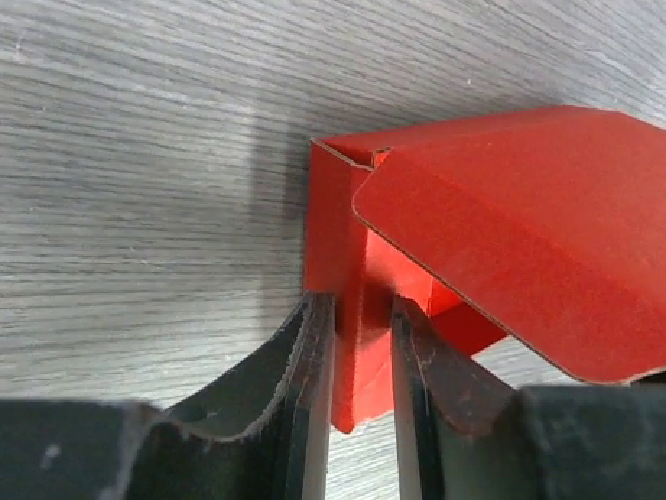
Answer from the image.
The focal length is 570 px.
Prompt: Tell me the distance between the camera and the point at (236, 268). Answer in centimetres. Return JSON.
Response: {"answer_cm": 15.4}

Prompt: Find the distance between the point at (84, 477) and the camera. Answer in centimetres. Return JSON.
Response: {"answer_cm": 3.3}

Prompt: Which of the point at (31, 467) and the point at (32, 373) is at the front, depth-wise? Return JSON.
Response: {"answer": "point at (31, 467)"}

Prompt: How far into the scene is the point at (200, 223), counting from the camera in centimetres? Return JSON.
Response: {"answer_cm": 14.3}

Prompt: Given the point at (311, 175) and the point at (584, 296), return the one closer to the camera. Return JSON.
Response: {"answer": "point at (584, 296)"}

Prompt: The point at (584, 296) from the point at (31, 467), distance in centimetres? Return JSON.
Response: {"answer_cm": 9.2}

